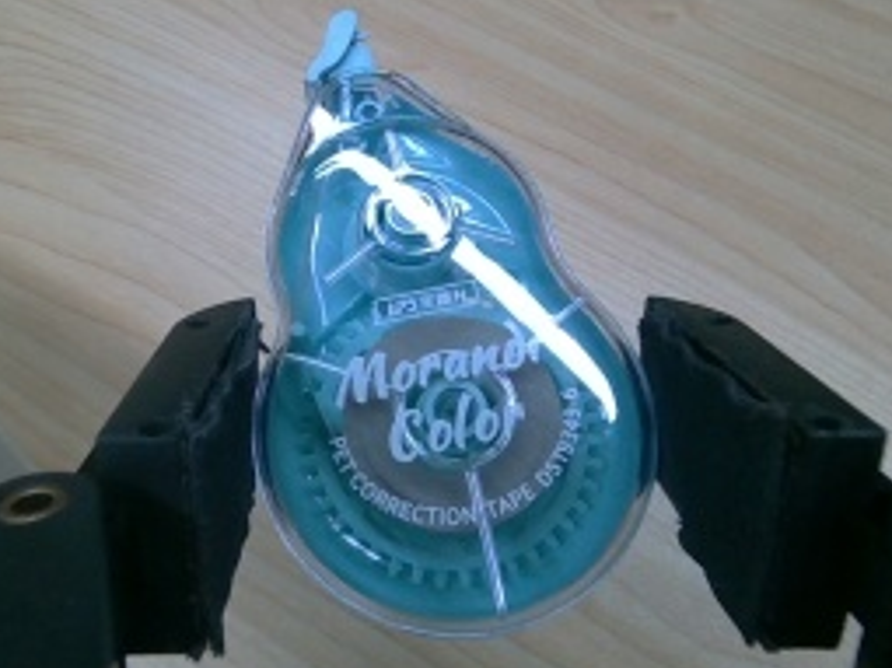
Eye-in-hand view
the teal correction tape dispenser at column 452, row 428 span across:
0.04 m
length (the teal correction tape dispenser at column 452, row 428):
0.06 m
